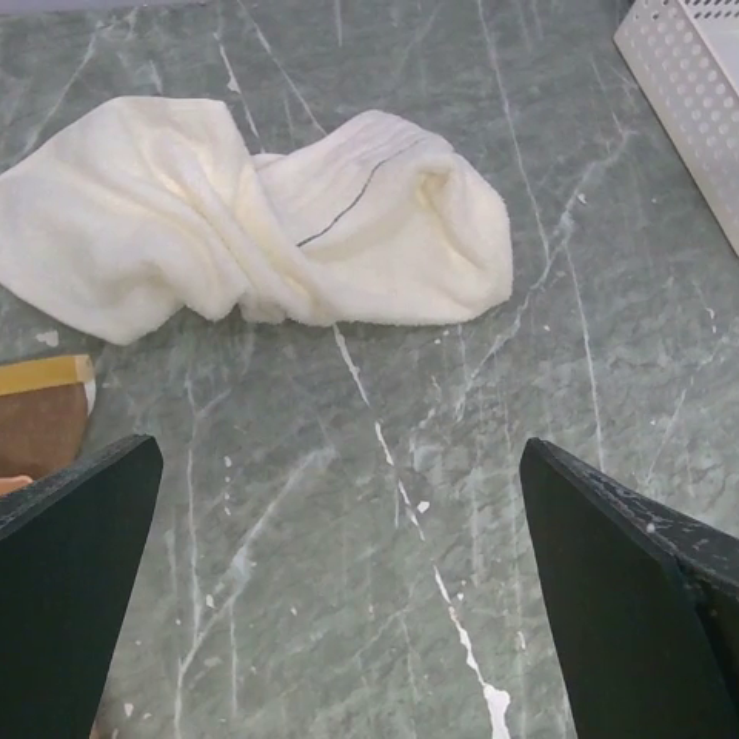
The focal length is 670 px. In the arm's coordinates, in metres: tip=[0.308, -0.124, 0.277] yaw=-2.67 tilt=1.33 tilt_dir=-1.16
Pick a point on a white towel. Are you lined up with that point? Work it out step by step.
White towel: at (142, 222)
Spot straight below the gripper: (242, 592)
Offset right in the image ≈ -0.083 m
Offset up in the image ≈ 0.211 m
Image right, in the arm's axes = (cos(yaw), sin(yaw)) = (cos(-2.67), sin(-2.67)) = (-0.891, -0.454)
Image up, in the arm's axes = (-sin(yaw), cos(yaw)) = (0.454, -0.891)
Move = offset right * image right + offset up * image up = -0.083 * (-0.891, -0.454) + 0.211 * (0.454, -0.891) = (0.170, -0.150) m
New position = tip + move = (0.308, -0.124) + (0.170, -0.150) = (0.478, -0.274) m
Length of the move = sqrt(0.170^2 + (-0.150)^2) = 0.227 m
Lined up (within 0.02 m)? 0.227 >= 0.02, so no
